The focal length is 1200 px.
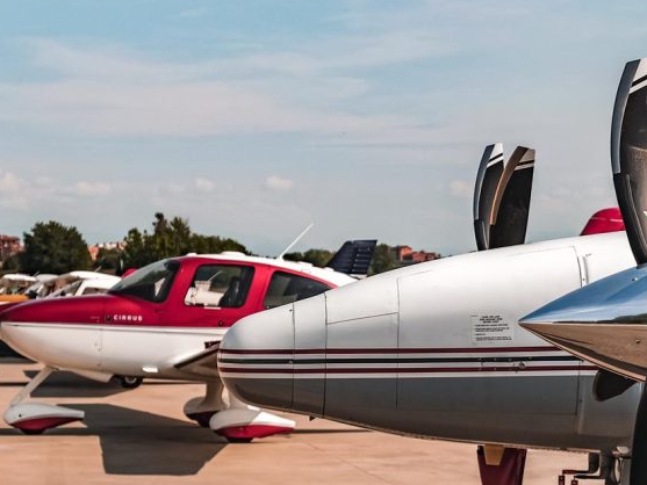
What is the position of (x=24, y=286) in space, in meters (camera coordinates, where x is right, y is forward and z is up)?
(-10.60, 42.93, -1.55)

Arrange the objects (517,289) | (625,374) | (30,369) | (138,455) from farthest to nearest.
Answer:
(30,369), (138,455), (517,289), (625,374)

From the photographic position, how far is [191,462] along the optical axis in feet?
42.3

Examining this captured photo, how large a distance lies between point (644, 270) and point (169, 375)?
33.2 feet

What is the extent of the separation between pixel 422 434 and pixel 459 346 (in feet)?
1.89

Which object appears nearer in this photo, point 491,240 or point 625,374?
point 625,374

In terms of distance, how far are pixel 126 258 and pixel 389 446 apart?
61.8 m

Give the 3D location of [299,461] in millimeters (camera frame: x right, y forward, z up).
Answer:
(-270, 13284, -2427)

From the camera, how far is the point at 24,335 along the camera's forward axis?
14.8 metres

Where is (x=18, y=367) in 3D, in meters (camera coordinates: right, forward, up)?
(-6.97, 27.53, -2.85)

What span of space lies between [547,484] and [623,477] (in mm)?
5396

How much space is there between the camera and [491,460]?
707 cm

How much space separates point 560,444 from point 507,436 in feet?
0.97

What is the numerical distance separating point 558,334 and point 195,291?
10.1 m

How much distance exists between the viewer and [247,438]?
14197 mm

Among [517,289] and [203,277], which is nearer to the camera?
[517,289]

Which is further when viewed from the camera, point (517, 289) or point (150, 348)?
point (150, 348)

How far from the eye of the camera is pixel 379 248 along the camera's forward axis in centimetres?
2882

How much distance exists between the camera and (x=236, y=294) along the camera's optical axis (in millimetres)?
14928

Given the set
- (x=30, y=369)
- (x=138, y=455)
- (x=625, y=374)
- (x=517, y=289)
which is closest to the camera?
(x=625, y=374)

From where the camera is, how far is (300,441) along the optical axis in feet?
49.3

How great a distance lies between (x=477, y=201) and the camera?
25.6 ft

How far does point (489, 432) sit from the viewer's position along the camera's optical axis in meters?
6.65
